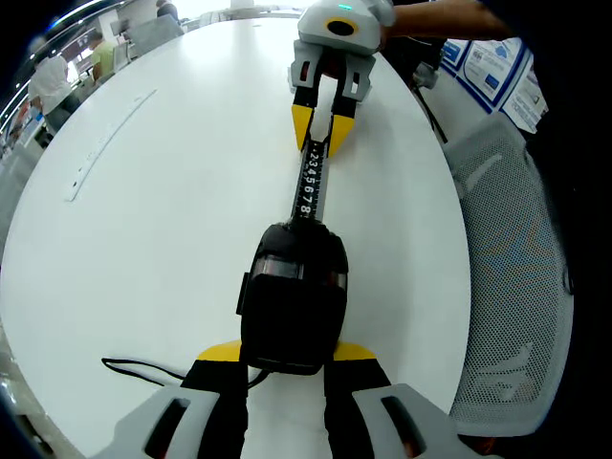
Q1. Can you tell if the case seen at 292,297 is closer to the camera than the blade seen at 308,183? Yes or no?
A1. yes

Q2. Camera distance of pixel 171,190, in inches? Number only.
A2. 8

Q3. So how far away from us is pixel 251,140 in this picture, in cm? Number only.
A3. 22

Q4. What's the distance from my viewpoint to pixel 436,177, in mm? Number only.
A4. 224

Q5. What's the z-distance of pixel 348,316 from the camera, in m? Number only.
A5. 0.16

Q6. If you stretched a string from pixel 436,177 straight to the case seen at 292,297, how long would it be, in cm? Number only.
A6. 27

